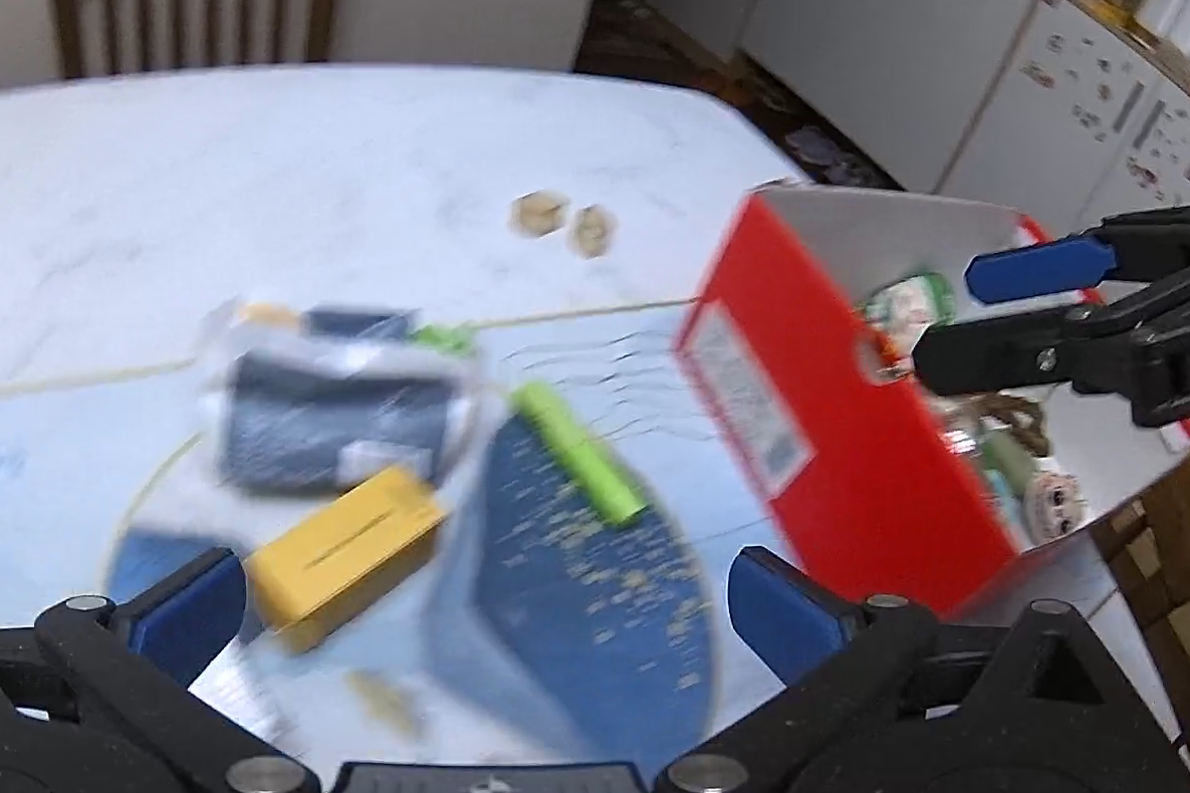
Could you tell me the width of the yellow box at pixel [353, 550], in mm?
39
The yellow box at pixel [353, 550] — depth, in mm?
257
